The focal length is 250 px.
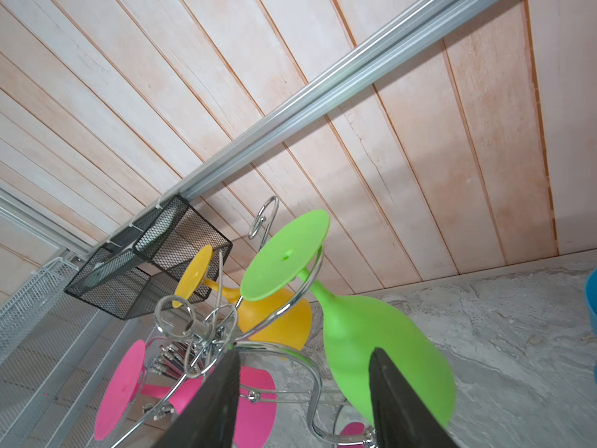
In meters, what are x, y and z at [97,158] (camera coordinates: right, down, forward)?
(-0.371, -0.114, 0.469)

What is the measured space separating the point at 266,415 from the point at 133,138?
438 mm

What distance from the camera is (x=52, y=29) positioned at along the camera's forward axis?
1.089 ft

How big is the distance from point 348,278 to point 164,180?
0.411 metres

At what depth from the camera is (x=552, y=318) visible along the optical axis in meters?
0.326

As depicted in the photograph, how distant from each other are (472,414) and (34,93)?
0.774 meters

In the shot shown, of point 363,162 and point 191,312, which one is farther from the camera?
point 363,162

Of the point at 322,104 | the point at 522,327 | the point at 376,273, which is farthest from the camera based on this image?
the point at 376,273

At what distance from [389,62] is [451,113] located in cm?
11.7

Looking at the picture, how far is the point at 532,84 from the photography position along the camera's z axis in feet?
0.836

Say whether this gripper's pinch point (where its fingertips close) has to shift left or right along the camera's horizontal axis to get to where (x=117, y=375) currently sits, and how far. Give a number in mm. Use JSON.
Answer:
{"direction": "left", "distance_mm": 183}

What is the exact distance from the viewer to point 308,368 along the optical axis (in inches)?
9.25

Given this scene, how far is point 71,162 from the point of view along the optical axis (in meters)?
0.489

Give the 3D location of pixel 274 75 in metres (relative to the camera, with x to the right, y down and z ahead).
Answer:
(-0.030, -0.173, 0.310)

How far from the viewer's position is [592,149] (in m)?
0.280

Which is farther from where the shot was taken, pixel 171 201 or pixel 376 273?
pixel 376 273

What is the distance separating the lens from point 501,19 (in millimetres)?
228

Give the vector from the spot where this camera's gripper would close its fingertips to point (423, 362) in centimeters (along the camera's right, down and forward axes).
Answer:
(8.8, 4.4, 8.3)

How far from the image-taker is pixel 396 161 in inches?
13.64

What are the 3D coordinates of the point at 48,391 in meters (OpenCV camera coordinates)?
(-0.501, 0.316, 0.518)

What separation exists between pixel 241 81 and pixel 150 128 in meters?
0.185

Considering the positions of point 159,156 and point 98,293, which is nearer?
point 159,156

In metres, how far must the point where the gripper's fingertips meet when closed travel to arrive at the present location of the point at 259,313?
0.238

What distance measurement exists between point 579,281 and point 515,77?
0.898 ft

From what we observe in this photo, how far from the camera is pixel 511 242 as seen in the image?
0.387 m

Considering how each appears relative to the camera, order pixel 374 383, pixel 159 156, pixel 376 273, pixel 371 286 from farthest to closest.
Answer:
pixel 371 286, pixel 376 273, pixel 159 156, pixel 374 383

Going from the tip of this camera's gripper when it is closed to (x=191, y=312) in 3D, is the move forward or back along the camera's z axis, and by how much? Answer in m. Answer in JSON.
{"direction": "forward", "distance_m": 0.107}
